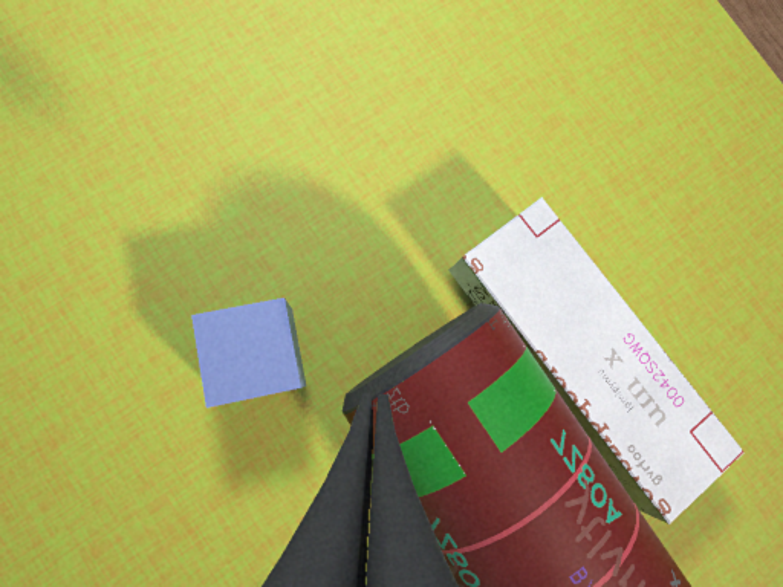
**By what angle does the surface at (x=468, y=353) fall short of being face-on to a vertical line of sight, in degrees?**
14

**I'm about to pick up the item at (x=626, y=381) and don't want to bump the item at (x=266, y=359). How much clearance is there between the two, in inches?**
3

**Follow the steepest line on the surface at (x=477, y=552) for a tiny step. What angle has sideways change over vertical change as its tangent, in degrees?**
49

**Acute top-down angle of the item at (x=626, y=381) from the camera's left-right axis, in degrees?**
53

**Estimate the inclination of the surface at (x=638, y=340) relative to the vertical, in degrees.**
90

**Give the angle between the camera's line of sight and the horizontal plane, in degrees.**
79

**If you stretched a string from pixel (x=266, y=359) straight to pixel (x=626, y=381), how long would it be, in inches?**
5

